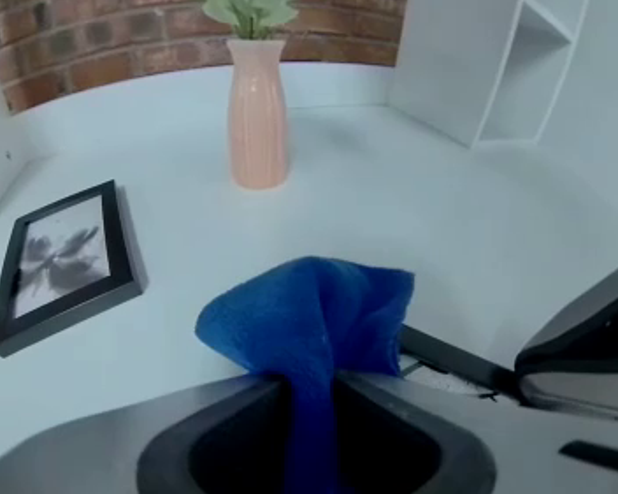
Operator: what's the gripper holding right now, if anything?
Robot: a blue cloth
Operator: camera distance: the surface at (88, 102) less than the blue cloth at (308, 308)? Reply YES or NO.
Robot: NO
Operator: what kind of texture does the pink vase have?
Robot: It has vertical ridges running along its body.
Operator: How far is the surface at (423, 218) located from the blue cloth at (308, 308)? Roughly is fine. Don't use digits.
Robot: eighteen centimetres
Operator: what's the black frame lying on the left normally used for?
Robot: displaying a picture or photo
